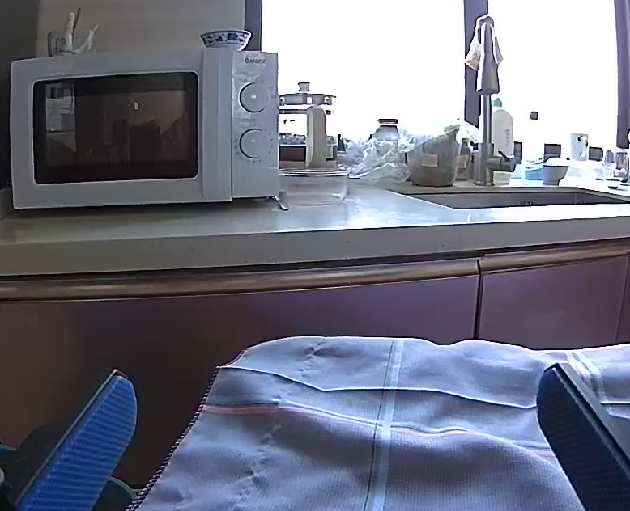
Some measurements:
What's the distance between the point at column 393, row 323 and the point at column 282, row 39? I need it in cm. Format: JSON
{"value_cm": 87.6}

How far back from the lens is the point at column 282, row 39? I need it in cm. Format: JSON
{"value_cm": 121.8}

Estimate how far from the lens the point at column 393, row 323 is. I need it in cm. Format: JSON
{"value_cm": 67.2}

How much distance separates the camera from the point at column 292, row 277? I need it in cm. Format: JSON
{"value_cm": 62.4}

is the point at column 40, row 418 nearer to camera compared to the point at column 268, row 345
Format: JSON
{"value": false}

